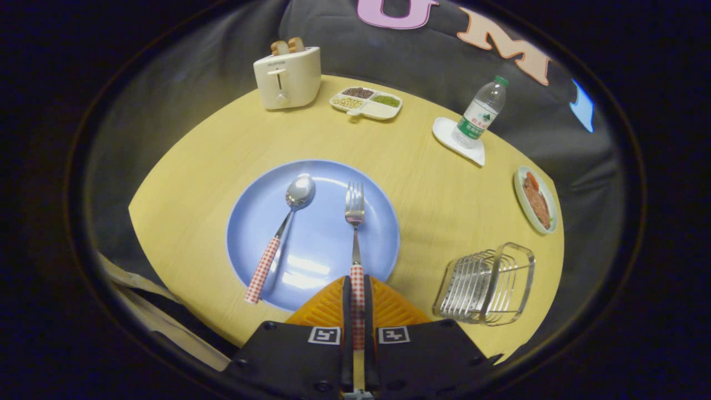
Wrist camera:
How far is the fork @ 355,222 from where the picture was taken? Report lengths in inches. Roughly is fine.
Approximately 8 in.
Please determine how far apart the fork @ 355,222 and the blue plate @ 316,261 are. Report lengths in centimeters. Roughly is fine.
Approximately 7 cm.
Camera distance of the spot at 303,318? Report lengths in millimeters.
Approximately 82 mm.
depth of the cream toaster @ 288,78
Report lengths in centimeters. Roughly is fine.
Approximately 26 cm.
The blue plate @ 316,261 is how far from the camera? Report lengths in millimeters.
Approximately 207 mm.
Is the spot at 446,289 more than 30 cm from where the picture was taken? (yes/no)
No.
